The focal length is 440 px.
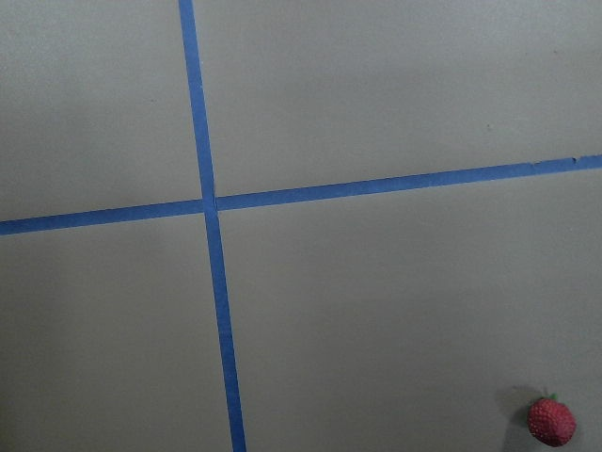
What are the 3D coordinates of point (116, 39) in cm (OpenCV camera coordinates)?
(-13.1, -13.4, 31.0)

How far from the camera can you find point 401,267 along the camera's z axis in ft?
1.040

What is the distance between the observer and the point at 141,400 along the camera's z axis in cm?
32.1

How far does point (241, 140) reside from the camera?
31.3 centimetres

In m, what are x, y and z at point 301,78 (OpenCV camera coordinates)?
(0.000, -0.106, 0.311)

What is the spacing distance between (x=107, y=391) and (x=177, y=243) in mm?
121

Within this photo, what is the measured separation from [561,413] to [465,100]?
0.226m

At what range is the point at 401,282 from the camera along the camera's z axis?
31.8 centimetres

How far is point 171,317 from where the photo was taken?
1.045 feet

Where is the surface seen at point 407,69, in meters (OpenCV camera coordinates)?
(0.076, -0.113, 0.311)

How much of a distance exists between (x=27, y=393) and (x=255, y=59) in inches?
11.60

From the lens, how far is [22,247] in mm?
316

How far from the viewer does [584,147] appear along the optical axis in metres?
0.314

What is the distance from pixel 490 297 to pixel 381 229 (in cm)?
9.4

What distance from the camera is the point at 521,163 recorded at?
314mm

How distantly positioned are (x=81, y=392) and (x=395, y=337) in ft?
0.768

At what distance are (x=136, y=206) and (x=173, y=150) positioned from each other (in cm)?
4.8

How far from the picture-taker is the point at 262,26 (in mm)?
309
